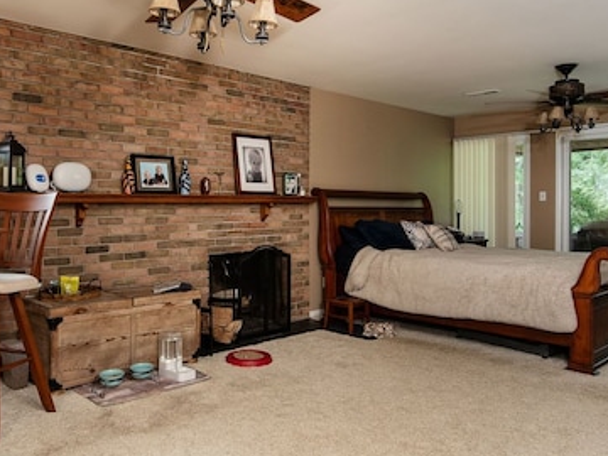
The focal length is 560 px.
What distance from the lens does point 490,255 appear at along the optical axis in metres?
5.12

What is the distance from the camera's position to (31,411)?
2.88m

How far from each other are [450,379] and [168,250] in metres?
2.27

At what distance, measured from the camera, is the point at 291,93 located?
537 centimetres

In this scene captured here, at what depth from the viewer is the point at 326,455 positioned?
99.1 inches

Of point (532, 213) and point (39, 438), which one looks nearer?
point (39, 438)

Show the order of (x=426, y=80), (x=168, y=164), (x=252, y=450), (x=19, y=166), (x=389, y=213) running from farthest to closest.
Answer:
(x=389, y=213)
(x=426, y=80)
(x=168, y=164)
(x=19, y=166)
(x=252, y=450)

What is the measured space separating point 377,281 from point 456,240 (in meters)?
1.55

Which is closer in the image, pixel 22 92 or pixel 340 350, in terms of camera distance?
pixel 22 92

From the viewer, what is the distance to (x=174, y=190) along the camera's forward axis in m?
4.38

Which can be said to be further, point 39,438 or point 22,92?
point 22,92

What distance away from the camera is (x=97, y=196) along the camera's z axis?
12.0 ft

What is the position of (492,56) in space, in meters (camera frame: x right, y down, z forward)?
(1.49, -1.38, 4.54)

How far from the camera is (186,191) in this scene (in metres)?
4.39

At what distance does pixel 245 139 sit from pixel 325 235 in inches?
49.2

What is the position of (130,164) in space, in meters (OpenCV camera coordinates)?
(-1.32, -0.48, 4.09)

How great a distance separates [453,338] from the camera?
16.0ft

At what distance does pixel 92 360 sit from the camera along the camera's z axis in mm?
3300

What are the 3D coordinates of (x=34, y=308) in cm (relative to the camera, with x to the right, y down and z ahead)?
(-164, 49, 326)

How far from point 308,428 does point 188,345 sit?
1309 millimetres

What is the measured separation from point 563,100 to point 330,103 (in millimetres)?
2132

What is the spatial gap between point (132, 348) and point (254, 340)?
128cm

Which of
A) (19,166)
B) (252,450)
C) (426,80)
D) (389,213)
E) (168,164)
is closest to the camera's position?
(252,450)
